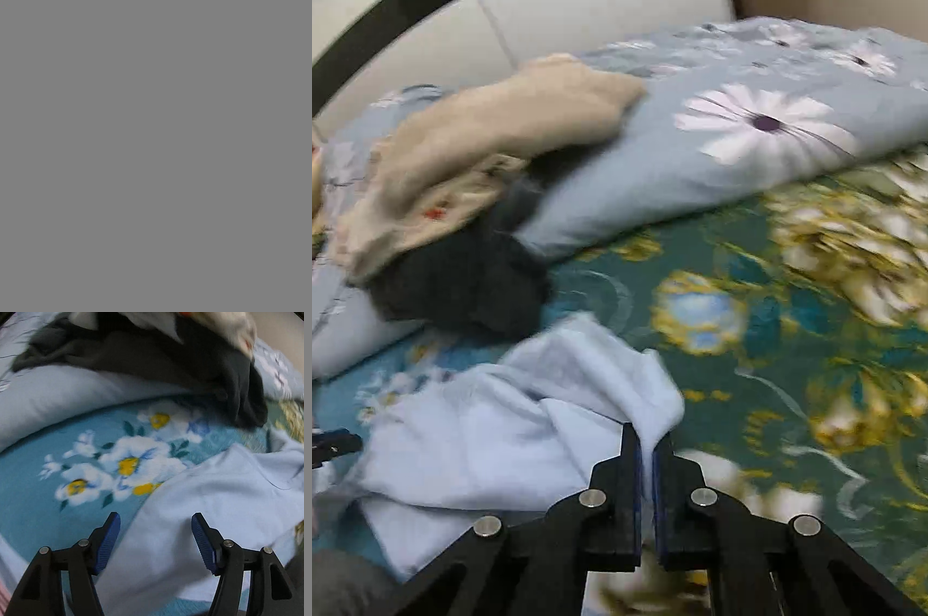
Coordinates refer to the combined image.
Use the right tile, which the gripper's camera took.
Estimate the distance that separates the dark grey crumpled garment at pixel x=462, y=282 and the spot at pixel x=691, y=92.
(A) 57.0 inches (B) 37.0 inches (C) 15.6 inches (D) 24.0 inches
C
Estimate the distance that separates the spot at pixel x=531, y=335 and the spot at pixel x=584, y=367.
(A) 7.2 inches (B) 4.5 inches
A
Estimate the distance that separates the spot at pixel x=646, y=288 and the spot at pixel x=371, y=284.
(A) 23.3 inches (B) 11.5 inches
B
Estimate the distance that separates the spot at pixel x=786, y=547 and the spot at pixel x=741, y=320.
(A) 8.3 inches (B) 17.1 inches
A
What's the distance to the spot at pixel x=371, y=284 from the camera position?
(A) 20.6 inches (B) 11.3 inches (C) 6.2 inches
B
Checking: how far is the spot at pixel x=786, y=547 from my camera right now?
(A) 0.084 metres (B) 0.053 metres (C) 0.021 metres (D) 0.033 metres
B
